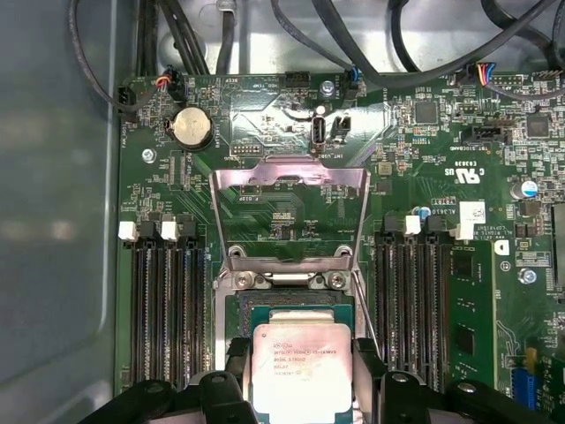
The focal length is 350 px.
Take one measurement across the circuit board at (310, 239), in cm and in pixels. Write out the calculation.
Real span ≈ 21.1 cm
Edge pixels: (136, 236), (559, 245)
Span in pixels = √((559 − 136)² + (245 − 236)²) = 423 px
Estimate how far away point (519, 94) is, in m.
0.183
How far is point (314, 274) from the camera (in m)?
0.174
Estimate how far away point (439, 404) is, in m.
0.105
